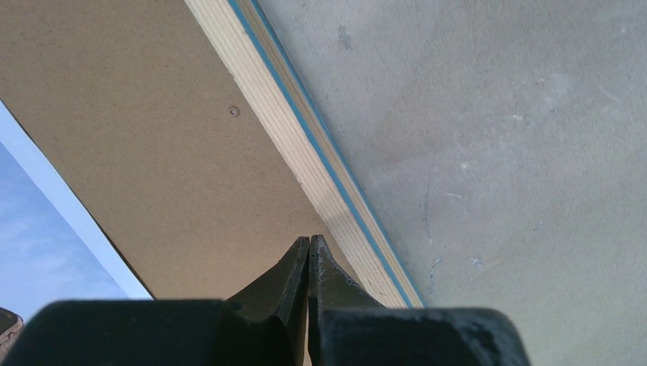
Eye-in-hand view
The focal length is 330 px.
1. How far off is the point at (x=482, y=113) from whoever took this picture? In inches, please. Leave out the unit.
5.8
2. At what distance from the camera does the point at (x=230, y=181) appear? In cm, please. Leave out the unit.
16.9
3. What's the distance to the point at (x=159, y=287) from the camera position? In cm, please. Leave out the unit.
20.6
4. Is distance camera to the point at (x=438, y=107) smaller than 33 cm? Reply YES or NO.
YES
